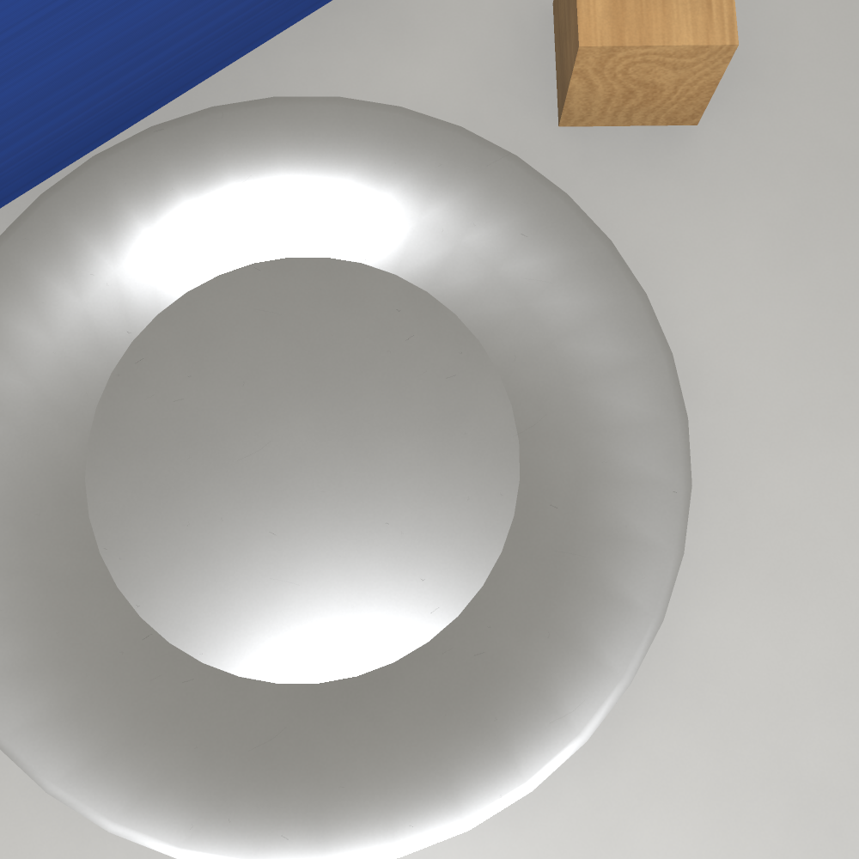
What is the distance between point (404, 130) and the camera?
1.063ft

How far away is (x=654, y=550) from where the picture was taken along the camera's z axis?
0.296 metres

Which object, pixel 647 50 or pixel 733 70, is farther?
pixel 733 70

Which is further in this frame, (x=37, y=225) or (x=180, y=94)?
(x=180, y=94)

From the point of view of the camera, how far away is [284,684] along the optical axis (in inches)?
11.77

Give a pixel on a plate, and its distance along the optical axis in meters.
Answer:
[322, 482], 0.312 meters

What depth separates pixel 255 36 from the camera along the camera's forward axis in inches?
13.46

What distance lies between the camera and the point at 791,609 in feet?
1.012

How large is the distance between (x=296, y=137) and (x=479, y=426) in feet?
0.354

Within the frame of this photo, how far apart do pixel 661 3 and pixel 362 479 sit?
16.5 centimetres

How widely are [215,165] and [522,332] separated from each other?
0.361ft

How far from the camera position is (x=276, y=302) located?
12.76 inches

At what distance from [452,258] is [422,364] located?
0.115ft

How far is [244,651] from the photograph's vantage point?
301 millimetres

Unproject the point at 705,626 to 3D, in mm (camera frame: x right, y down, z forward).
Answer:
(82, 59, 307)

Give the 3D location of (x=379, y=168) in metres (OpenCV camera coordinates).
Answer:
(-0.016, -0.082, 0.325)

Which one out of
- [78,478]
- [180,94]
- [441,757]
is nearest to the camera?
[441,757]

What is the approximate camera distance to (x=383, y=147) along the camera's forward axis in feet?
1.065
